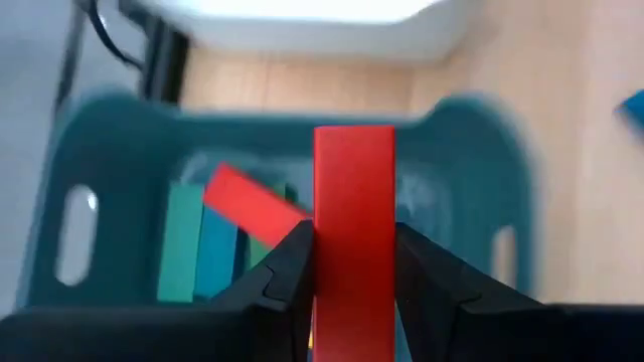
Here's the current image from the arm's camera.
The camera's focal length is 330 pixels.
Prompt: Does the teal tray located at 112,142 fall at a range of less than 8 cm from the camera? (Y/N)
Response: N

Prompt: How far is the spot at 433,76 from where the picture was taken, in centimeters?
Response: 20 cm

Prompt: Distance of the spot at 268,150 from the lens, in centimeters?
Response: 20 cm

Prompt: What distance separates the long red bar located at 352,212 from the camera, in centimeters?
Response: 9 cm

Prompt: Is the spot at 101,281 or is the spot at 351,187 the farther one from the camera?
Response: the spot at 101,281

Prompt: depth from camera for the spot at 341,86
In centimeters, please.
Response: 21 cm

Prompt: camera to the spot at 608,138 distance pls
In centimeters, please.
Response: 17 cm

